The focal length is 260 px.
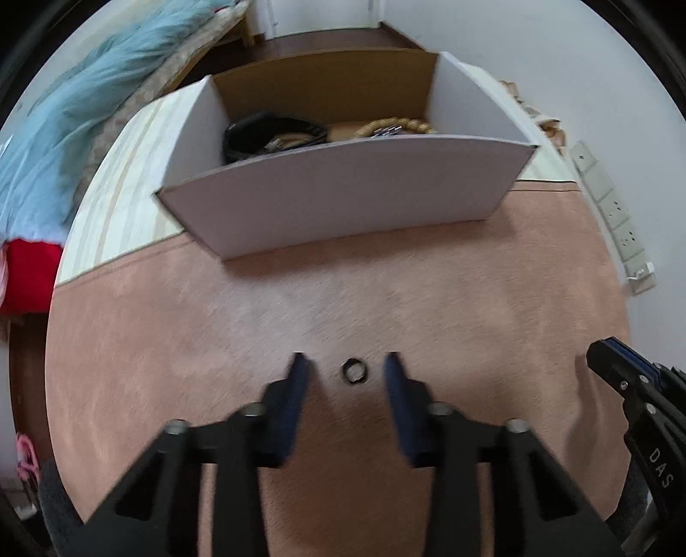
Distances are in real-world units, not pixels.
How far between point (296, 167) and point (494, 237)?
5.21 inches

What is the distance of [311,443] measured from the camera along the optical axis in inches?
4.55

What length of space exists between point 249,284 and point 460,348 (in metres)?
0.12

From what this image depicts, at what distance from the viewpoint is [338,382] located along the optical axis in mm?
126

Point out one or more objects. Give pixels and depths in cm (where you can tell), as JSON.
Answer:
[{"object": "small dark ring", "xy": [354, 370]}, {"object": "black strap", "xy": [257, 137], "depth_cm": 16.3}, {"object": "white cardboard box", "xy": [343, 193], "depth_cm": 11.3}, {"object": "wooden bead bracelet", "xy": [411, 125]}]

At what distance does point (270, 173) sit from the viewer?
92 mm

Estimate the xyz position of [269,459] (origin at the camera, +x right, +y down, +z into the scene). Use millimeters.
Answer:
(-22, 50, 64)

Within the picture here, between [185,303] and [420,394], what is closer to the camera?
[420,394]

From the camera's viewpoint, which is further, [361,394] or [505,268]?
[505,268]

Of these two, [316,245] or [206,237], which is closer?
[206,237]

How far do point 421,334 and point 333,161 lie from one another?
94 mm

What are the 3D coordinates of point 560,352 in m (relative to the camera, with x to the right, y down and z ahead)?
(0.139, 0.040, 0.125)

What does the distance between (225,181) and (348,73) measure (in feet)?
0.45

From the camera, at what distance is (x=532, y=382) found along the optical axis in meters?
0.12

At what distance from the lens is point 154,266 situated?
151mm

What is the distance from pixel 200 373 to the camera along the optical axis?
0.418 ft

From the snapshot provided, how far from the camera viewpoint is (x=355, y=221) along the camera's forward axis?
0.453ft

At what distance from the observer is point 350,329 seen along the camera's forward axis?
0.443ft
